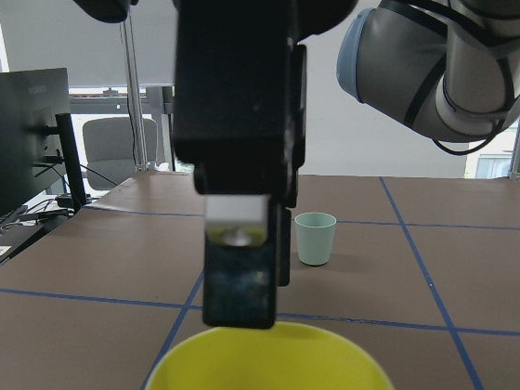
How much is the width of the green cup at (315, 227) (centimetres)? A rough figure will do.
7 centimetres
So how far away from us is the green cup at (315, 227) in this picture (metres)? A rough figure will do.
0.78 metres
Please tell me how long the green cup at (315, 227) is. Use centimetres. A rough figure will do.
10 centimetres
